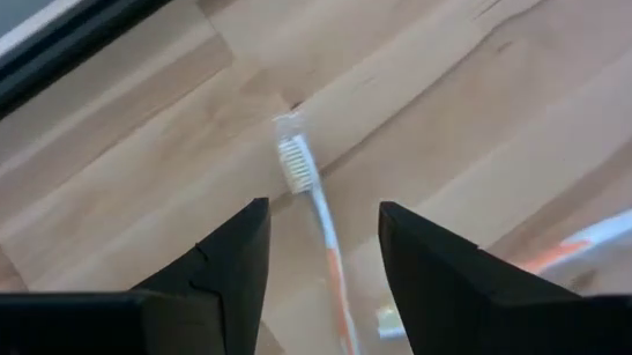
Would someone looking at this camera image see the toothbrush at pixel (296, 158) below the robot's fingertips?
No
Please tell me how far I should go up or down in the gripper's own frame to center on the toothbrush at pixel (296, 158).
Down: 2.3cm
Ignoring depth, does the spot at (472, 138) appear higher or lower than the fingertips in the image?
Higher
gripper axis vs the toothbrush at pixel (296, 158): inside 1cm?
No
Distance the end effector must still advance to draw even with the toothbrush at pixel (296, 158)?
10.7cm
